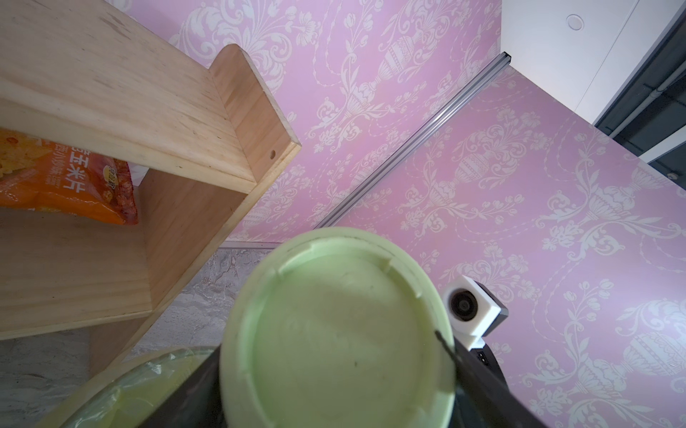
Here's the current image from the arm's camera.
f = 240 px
Q1. What distance separates the orange snack bag at x=63, y=177 from the camera? Report lengths in cm. Roughly is fine. Spell it out.
A1. Twenty-seven centimetres.

Q2. Need to know the nearer one: the spot at pixel x=313, y=199 or the spot at pixel x=108, y=179.
A2. The spot at pixel x=108, y=179.

Q3. Between the spot at pixel x=343, y=104 and the spot at pixel x=95, y=51, which is further from where the shot was taken?
A3. The spot at pixel x=343, y=104.

Q4. distance the orange snack bag at x=63, y=177 and the spot at pixel x=313, y=199
Report lengths in cm. Roughly is fine. Spell it out.
A4. Sixty-one centimetres.

Q5. Give the depth of the spot at pixel x=375, y=204 relative to the camera. Report lengths in cm. Roughly is fine. Spell it out.
A5. Ninety-two centimetres.

Q6. What distance separates the spot at pixel x=621, y=402 from the camera? Report lengths in cm. Roughly is fine. Spell it out.
A6. Fifty-four centimetres.

Q7. Distance between the spot at pixel x=621, y=402 and the spot at pixel x=343, y=104 please
Report lengths in cm. Roughly is fine. Spell it out.
A7. Ninety centimetres.

Q8. So how far away from us is the spot at pixel x=431, y=181 in this picture? Report lengths in cm. Roughly is fine. Spell it out.
A8. Eighty-three centimetres.

